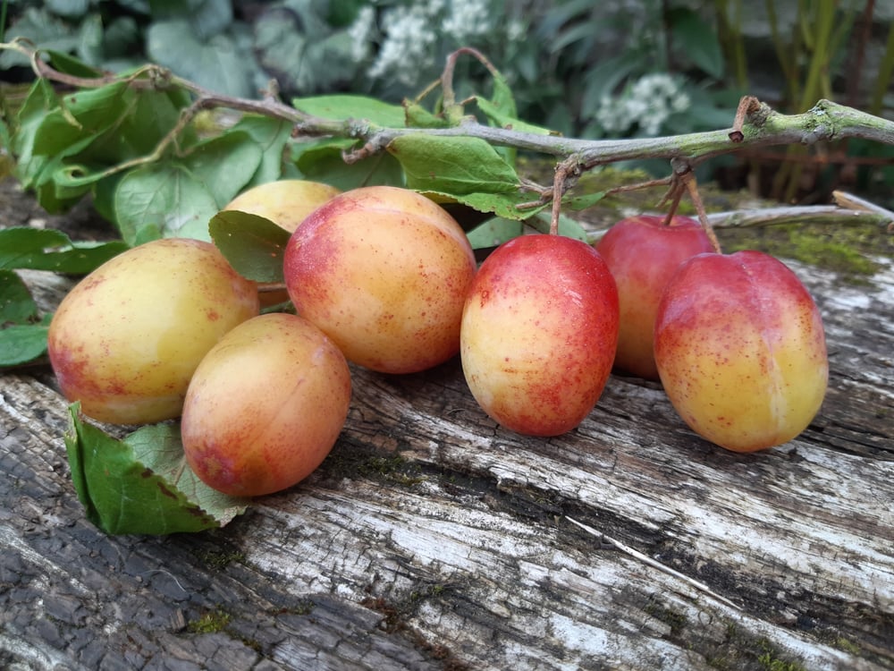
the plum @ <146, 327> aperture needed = 3.1 centimeters
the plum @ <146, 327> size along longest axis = 4.5 centimeters
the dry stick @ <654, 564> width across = 0.1 centimeters
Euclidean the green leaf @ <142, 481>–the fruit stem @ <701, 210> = 13.0 centimeters
